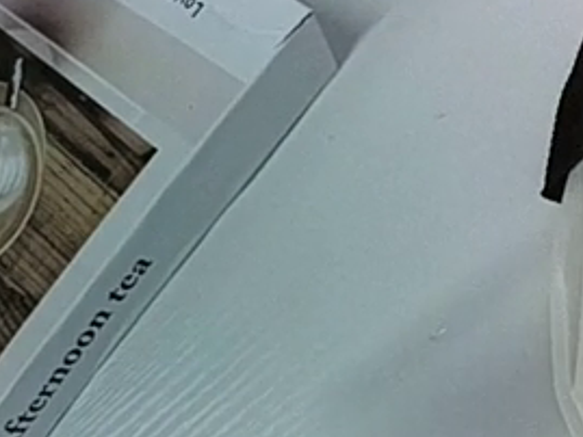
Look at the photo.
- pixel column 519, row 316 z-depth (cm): 23.5
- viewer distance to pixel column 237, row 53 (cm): 23.8
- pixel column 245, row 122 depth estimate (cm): 24.4
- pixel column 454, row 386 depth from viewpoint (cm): 23.4
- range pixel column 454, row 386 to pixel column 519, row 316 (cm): 3.1
